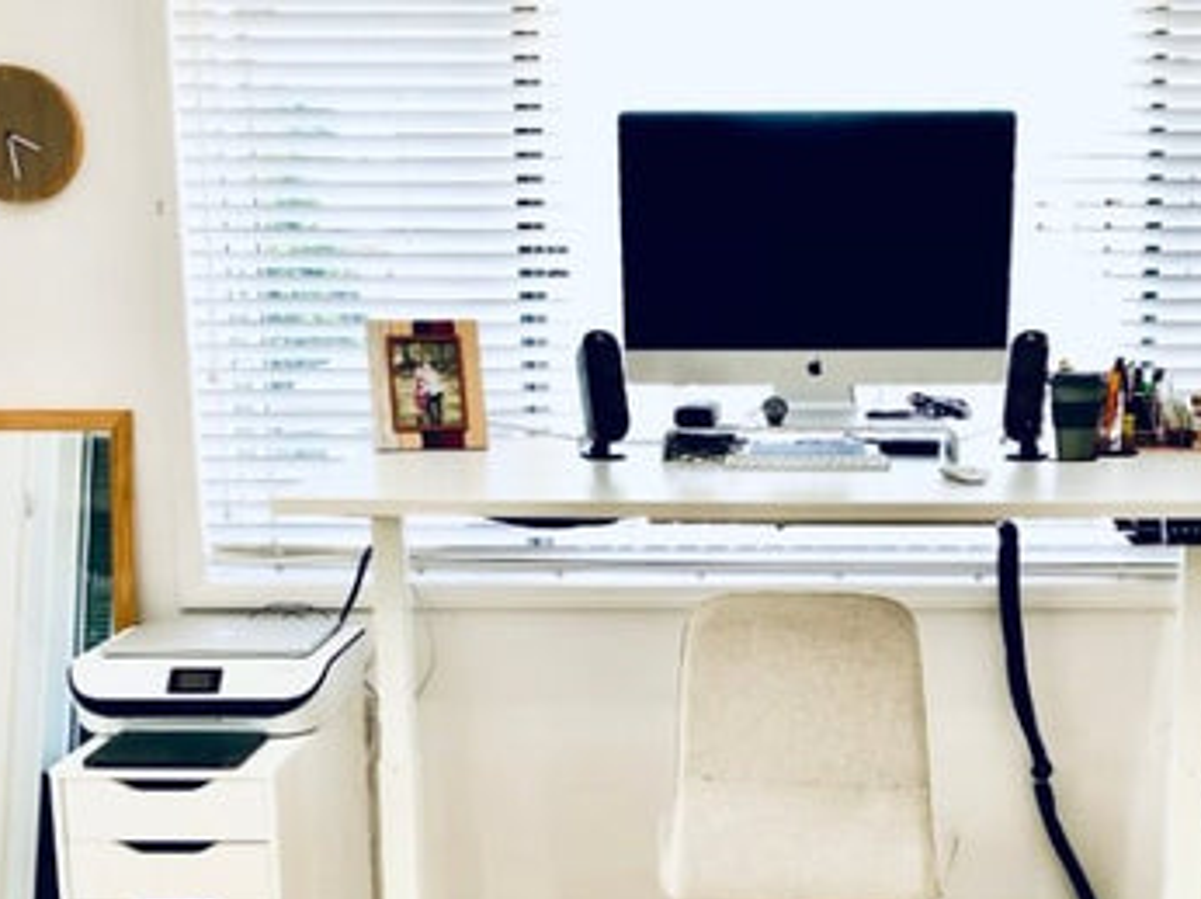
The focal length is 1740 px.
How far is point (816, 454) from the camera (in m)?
2.596
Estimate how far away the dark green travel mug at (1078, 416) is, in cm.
259.4
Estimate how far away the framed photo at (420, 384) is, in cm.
279.1
